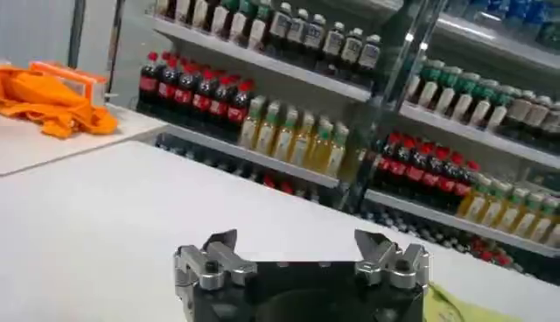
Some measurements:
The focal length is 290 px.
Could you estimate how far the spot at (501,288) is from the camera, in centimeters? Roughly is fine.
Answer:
Approx. 57 cm.
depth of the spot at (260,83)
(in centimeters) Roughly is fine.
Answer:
Approx. 137 cm.
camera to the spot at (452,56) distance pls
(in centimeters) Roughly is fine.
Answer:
Approx. 129 cm.
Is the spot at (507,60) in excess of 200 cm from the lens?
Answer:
No.
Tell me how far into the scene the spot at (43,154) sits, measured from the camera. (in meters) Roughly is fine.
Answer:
Approx. 0.47 m.
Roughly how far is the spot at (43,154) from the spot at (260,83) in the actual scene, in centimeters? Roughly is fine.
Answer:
Approx. 102 cm.
